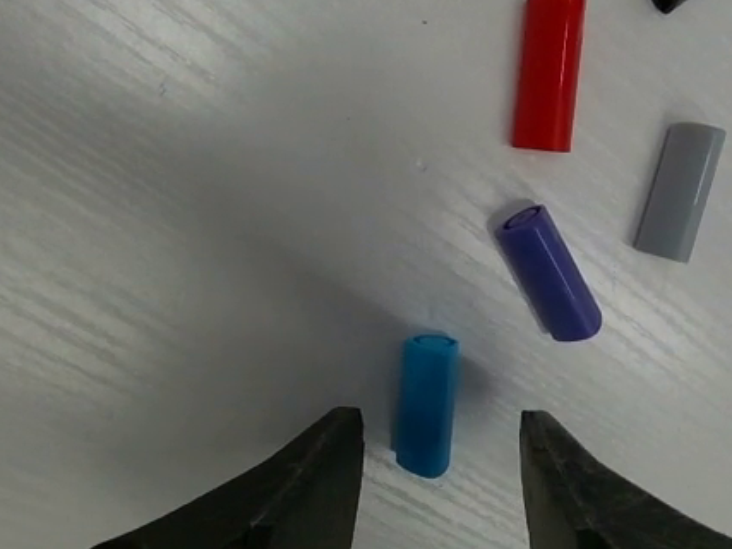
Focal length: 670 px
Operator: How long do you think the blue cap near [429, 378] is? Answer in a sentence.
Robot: That's around 32 mm.
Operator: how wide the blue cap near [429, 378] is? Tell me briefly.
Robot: Close to 12 mm.
